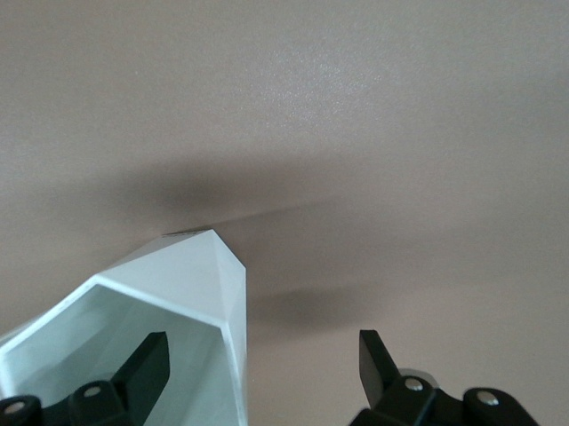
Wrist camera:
the point at <104, 226> camera distance	20.2 cm.
the point at <39, 87> z distance from camera	18.3 cm.
z offset the point at <303, 339> from the point at <491, 31>	4.2 cm.
more distant: the point at <291, 369> or the point at <42, 133>	The point at <291, 369>.
